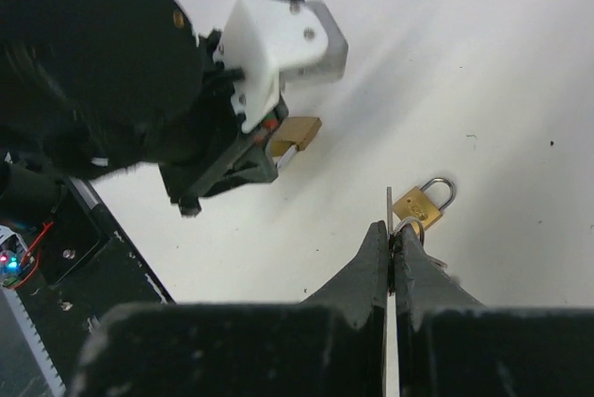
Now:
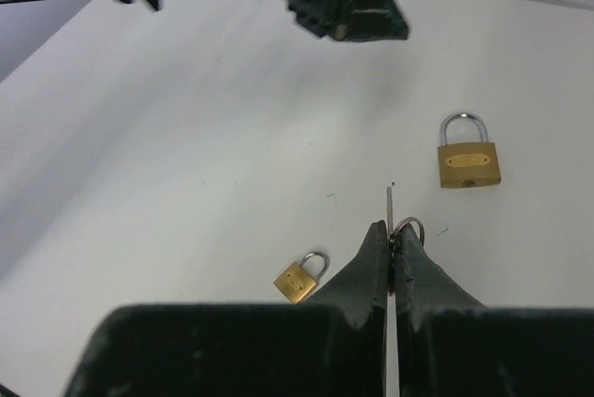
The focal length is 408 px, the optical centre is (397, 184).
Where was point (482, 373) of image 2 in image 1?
on the gripper
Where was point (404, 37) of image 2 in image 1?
moved
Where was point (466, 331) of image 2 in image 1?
on the gripper
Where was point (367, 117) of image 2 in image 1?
[541, 50]
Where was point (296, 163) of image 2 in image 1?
[439, 86]
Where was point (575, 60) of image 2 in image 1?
out of view
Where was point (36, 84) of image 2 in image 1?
out of view
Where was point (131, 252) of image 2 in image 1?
hidden
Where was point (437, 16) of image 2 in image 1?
out of view
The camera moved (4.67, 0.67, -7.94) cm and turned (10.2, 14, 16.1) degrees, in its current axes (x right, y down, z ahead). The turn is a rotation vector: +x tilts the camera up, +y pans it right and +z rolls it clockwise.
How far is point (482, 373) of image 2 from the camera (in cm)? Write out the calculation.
In image 1: it moves with the camera, so can't triangulate
Depth by eye ≈ 3.1 cm
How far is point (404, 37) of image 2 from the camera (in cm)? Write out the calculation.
In image 1: it moved, so can't triangulate
Depth by eye ≈ 36.9 cm
